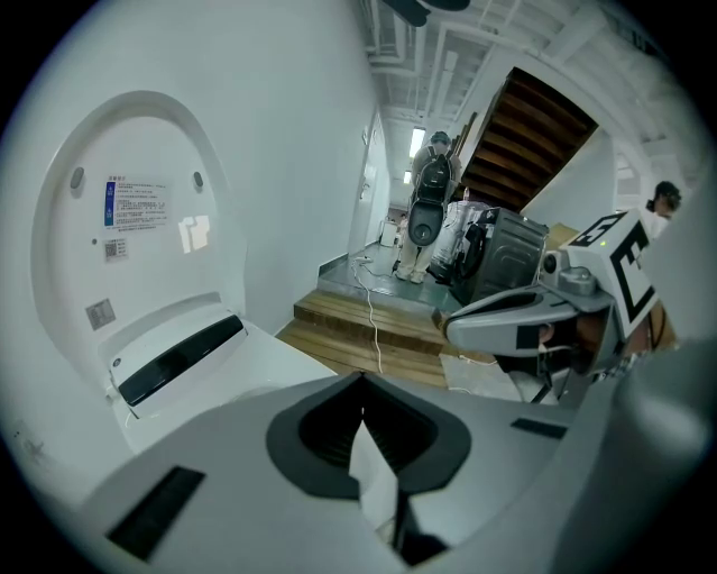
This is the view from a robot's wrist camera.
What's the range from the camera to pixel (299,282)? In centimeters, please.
Pixel (299,282) sits about 110.1 cm away.
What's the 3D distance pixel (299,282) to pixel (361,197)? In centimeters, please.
161.7 cm or so.
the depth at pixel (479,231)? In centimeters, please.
Somewhere near 118.2 cm.
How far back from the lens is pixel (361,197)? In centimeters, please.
211.5 cm or so.
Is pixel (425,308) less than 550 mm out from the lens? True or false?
false
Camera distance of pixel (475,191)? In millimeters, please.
It's 2171 mm away.
